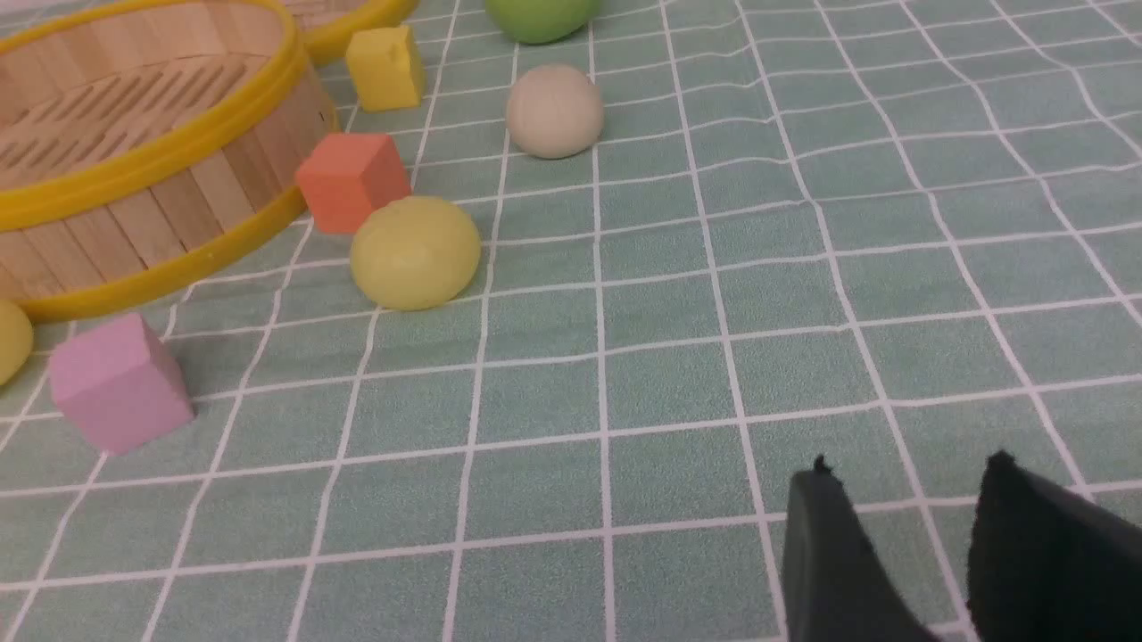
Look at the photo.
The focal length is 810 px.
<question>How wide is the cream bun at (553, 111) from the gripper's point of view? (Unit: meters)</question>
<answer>0.050 m</answer>
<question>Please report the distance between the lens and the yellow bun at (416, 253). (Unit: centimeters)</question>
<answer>33.0 cm</answer>
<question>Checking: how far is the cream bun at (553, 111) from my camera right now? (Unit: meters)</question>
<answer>0.398 m</answer>
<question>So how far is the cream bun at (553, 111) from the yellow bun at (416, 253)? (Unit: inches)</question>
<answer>4.5 in</answer>
